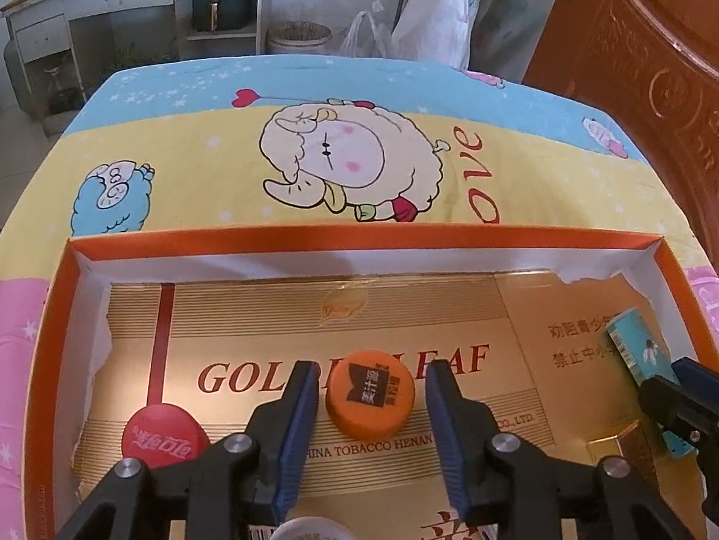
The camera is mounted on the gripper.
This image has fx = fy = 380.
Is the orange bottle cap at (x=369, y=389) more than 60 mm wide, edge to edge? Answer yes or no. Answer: No
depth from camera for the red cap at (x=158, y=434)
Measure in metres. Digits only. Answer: 0.095
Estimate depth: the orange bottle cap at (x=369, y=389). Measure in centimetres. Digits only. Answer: 11.8
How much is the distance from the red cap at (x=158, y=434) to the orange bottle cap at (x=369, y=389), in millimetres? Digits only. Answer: 70
